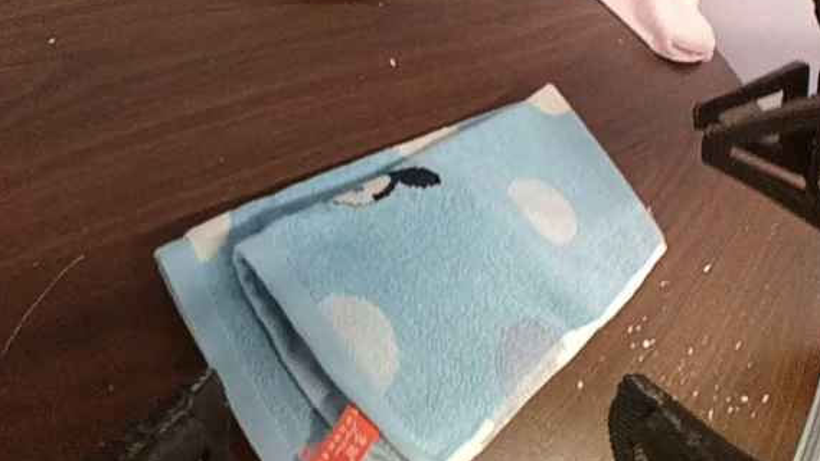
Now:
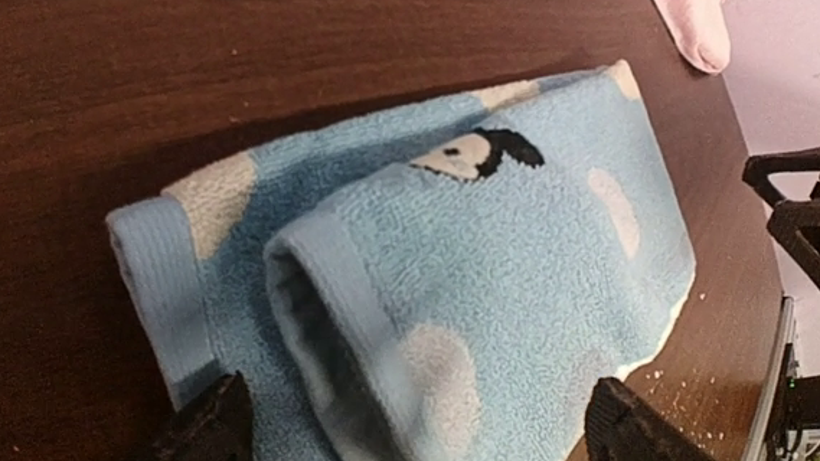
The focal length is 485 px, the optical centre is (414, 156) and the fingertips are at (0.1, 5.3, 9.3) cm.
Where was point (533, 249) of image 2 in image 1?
[431, 243]
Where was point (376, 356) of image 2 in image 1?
[301, 310]
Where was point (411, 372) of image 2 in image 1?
[329, 325]
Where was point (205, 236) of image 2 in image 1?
[205, 255]
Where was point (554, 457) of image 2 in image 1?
[490, 401]
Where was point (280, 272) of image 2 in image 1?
[243, 271]
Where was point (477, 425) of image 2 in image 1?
[399, 367]
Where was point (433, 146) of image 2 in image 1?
[349, 189]
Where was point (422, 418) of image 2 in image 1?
[344, 353]
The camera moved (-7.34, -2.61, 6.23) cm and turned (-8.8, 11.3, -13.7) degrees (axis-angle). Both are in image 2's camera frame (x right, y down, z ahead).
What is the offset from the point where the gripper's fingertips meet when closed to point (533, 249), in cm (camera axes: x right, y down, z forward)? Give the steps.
In image 1: (431, 243)
Lens distortion: small
Corrected for the turn = (431, 243) rotated by (8.8, -11.3, 13.7) degrees = (323, 159)
Shift in x = 323 − 533 = -210 px
Pixels from centre = 323 − 414 = -91 px
Depth = (focal length × move right − pixels from centre × move ahead) / shift = (485 × (-7.34) − (-91) × 6.23) / (-210) = (-3559.9 − (-566.93)) / (-210) = -2992.97 / (-210) = 14.3 cm
Right of the camera = (x − centre x) × depth / focal length = (533 − 414) × 14.3 / 485 = 3.5 cm
Down from the camera = (y − centre y) × depth / focal length = (249 − 156) × 14.3 / 485 = 2.7 cm
From the fingertips = (right, down, depth) − fingertips = (3.5, 2.7, 14.3) − (0.1, 5.3, 9.3) = (3.4, -2.6, 5.0) cm
Would closing now pinch that exact spot? no
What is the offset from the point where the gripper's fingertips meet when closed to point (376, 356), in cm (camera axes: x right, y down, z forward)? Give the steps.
In image 1: (301, 310)
Lens distortion: small
Corrected for the turn = (301, 310) rotated by (8.8, -11.3, 13.7) degrees = (173, 196)
Shift in x = 173 − 376 = -203 px
Pixels from centre = 173 − 414 = -241 px
Depth = (focal length × move right − pixels from centre × move ahead) / shift = (485 × (-7.34) − (-241) × 6.23) / (-203) = (-3559.9 − (-1501.43)) / (-203) = -2058.47 / (-203) = 10.1 cm
Right of the camera ≈ -0.8 cm
Down from the camera ≈ 4.4 cm
From the fingertips = (right, down, depth) − fingertips = (-0.8, 4.4, 10.1) − (0.1, 5.3, 9.3) = (-0.9, -0.9, 0.8) cm
Would closing now pinch that exact spot? maybe
